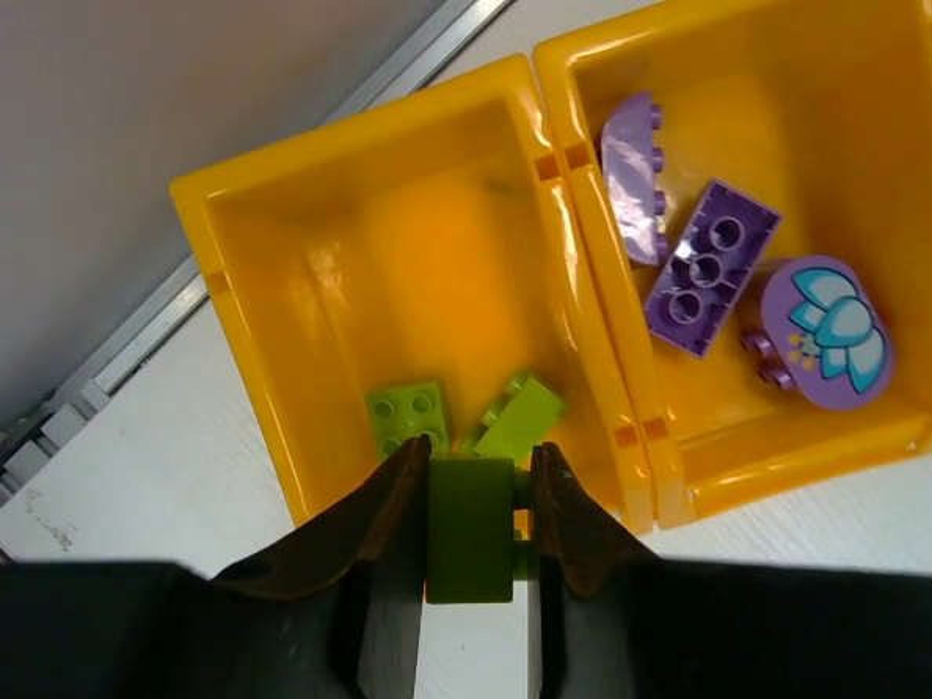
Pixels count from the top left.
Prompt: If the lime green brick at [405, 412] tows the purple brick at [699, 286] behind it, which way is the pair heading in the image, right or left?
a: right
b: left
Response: b

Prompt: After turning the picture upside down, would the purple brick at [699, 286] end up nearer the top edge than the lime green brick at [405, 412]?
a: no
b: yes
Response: a

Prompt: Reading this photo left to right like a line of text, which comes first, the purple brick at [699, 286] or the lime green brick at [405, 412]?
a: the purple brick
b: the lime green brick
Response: b

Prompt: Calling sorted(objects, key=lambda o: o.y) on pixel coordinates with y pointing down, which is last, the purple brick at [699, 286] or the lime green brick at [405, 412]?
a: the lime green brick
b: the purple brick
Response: a

